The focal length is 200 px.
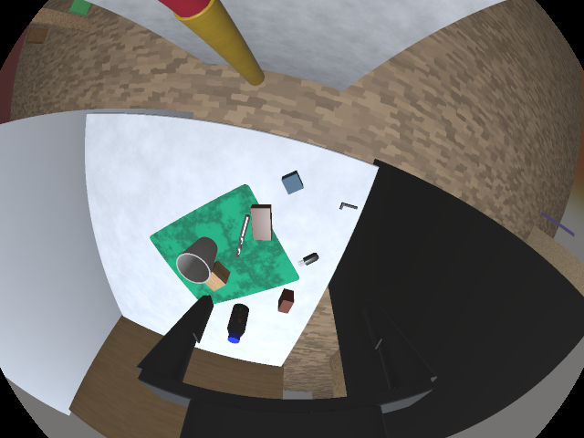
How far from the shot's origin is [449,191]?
1.08 meters

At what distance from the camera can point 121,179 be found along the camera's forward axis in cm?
36.2

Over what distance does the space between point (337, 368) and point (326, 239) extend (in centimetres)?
195.6

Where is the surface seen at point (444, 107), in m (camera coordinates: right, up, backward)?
(0.923, 0.675, -0.855)

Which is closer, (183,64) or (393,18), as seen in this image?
(393,18)

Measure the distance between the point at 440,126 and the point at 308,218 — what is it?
1.14 m

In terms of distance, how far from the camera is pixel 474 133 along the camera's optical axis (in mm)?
898

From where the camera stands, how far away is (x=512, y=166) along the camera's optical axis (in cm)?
95.3

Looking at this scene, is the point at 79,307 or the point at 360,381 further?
the point at 360,381

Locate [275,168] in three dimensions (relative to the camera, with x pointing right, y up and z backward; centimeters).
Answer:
(-3.1, 9.2, -36.0)

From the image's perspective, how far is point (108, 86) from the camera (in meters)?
0.77

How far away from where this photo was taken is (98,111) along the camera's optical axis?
1.063 feet

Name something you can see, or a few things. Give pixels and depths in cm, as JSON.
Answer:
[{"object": "cube", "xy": [292, 182], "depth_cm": 34.2}, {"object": "plug", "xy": [308, 259], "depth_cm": 42.6}, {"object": "hex key", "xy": [348, 205], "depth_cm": 38.4}, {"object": "cup", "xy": [194, 265], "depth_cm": 40.3}, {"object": "block", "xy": [261, 222], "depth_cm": 38.1}]

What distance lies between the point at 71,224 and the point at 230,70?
969mm

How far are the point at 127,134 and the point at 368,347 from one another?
988 mm

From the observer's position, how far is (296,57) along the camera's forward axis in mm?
572

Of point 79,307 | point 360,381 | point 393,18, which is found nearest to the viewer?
point 393,18

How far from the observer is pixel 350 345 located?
753 millimetres
